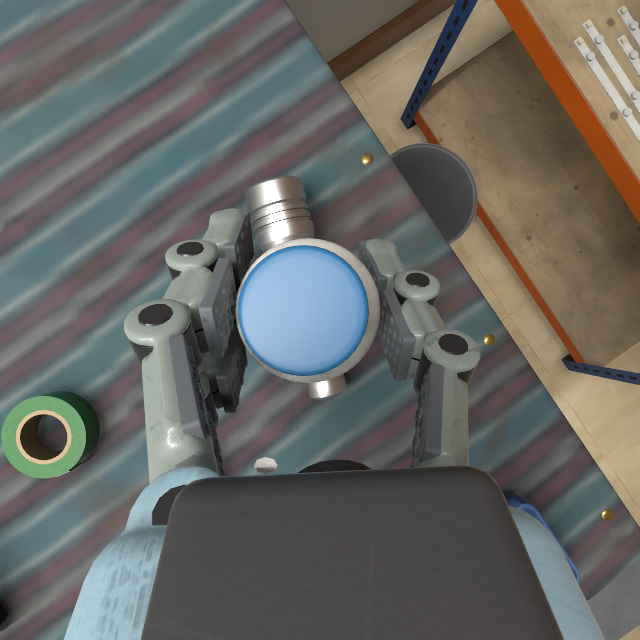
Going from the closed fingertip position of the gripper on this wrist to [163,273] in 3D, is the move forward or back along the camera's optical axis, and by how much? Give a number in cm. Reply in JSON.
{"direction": "forward", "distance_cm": 16.0}

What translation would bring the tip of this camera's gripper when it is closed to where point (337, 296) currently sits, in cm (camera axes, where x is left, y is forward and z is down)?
(-0.8, -7.1, 1.4)

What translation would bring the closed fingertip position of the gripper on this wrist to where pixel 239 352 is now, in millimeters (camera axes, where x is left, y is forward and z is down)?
(22, -21, 29)

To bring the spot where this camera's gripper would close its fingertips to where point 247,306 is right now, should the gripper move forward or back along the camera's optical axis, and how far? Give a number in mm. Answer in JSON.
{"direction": "back", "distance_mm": 71}

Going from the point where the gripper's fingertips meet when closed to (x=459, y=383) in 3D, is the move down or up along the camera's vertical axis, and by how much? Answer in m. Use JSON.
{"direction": "down", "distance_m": 0.035}

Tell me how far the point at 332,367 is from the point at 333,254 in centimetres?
2.2

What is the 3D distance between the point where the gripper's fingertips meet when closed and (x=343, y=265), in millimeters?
73

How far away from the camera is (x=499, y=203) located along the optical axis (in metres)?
1.022

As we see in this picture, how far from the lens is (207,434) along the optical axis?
74 millimetres

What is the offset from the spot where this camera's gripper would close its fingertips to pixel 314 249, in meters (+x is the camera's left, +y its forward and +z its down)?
(-0.004, -0.072, 0.005)

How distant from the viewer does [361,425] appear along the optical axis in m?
0.311

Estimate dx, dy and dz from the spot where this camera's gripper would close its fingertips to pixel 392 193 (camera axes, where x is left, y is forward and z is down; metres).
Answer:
(-0.064, 0.165, -0.085)

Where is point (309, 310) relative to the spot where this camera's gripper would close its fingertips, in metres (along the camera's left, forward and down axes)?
(-0.003, -0.071, 0.016)

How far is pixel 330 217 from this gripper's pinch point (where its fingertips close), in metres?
0.177

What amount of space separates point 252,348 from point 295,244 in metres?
0.044

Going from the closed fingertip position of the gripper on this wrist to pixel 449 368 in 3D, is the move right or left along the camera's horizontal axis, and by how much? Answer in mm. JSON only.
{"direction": "right", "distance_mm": 38}

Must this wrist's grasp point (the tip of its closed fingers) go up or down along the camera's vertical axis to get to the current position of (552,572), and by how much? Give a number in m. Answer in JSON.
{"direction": "down", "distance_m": 0.051}

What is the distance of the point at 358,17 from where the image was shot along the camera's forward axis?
90.9 cm

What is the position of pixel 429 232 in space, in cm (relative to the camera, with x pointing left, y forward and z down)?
(-9.0, 31.1, -7.2)

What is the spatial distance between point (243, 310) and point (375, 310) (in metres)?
0.047
